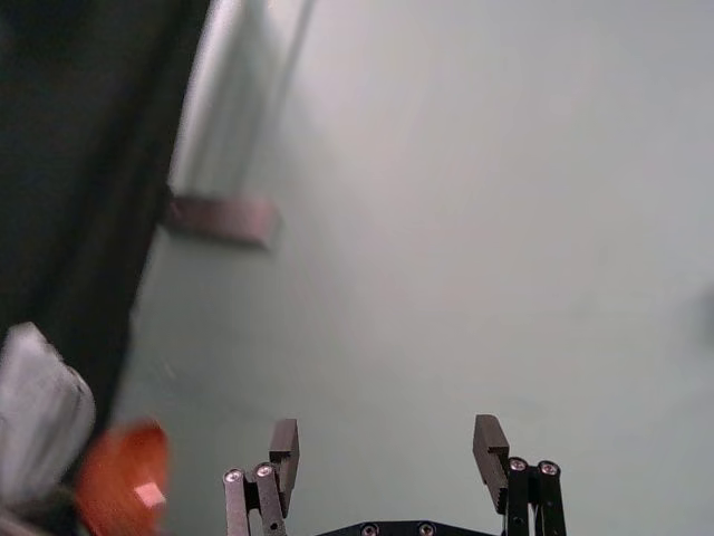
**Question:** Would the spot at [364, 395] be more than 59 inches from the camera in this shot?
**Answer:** No.

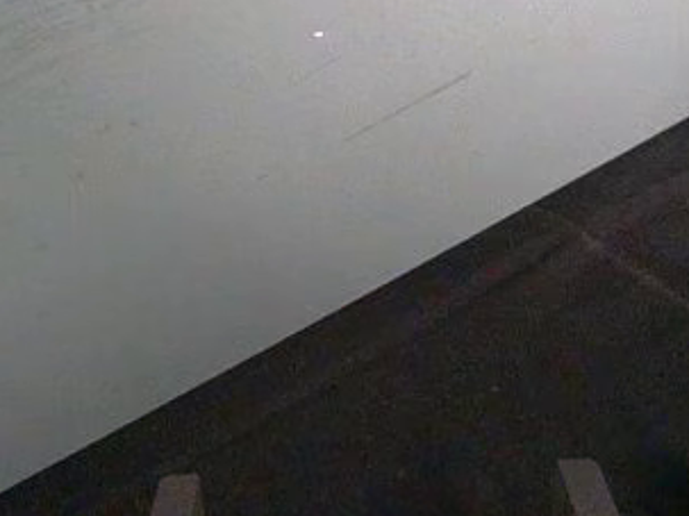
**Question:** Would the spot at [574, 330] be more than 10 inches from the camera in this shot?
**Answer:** Yes.

